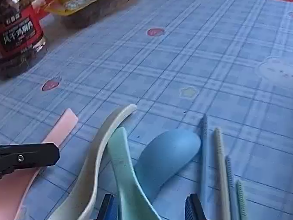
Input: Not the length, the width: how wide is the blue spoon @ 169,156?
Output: About 3.2 cm, judging by the image.
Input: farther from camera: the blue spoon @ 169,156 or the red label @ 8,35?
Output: The farther one is the red label.
